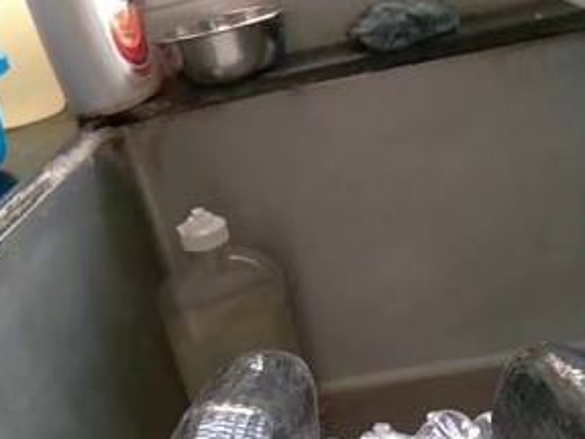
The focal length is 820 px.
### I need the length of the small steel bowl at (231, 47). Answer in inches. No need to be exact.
3 inches

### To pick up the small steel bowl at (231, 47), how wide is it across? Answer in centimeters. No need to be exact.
4 centimeters

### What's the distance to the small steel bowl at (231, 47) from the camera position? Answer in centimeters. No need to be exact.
50 centimeters

